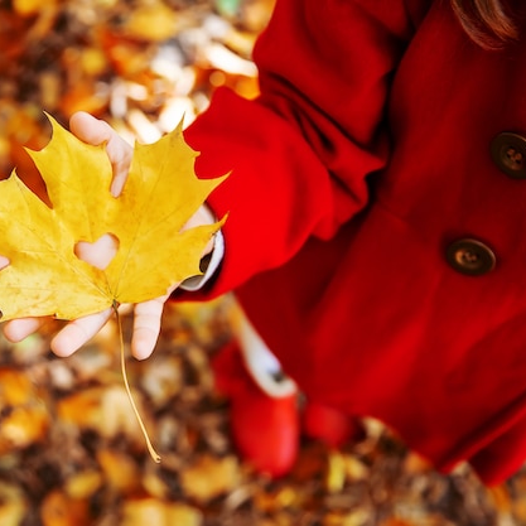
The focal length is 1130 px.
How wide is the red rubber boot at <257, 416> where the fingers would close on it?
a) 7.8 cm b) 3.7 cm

a) 7.8 cm

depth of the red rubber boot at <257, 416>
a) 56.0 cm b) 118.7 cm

b) 118.7 cm

